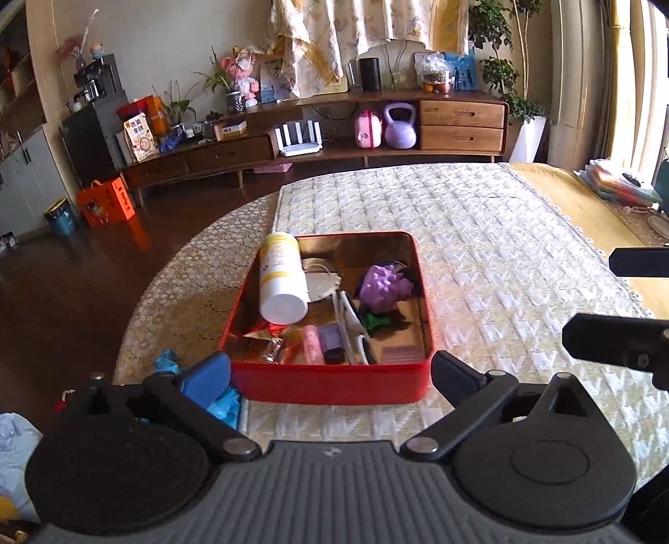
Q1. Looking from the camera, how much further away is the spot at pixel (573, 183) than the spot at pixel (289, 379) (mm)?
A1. 302 mm

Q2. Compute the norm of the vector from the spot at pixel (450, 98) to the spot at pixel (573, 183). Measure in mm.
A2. 1144 mm

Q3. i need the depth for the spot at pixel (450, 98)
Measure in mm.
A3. 1411 mm

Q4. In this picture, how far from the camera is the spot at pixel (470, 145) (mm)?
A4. 1544 mm

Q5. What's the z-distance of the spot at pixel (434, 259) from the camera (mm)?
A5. 411 mm

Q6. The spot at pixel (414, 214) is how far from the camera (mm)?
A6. 499 mm

